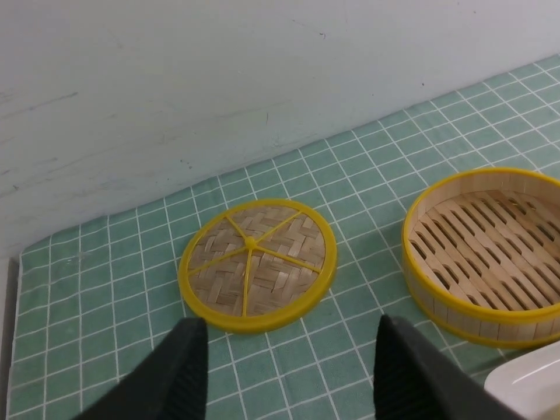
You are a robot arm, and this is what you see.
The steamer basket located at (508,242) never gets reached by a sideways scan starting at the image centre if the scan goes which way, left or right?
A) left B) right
A) left
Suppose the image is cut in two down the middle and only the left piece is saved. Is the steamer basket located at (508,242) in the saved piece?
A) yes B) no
B) no
